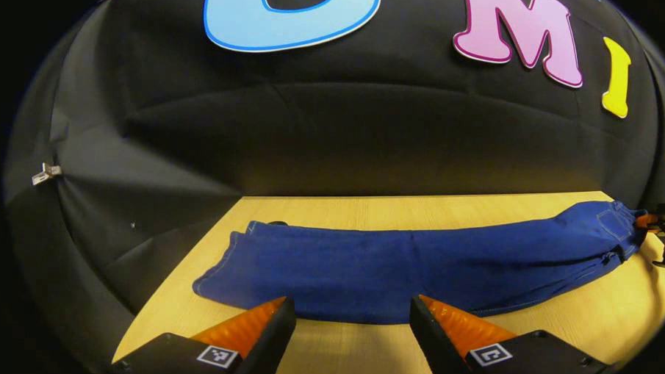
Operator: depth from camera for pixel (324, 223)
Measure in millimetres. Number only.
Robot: 462
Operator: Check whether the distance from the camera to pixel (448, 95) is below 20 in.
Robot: yes
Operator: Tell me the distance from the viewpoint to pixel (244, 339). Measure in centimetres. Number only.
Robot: 9.2
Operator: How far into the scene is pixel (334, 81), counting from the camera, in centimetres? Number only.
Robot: 34.6
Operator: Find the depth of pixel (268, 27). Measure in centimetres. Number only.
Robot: 28.6
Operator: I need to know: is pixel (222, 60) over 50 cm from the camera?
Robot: no
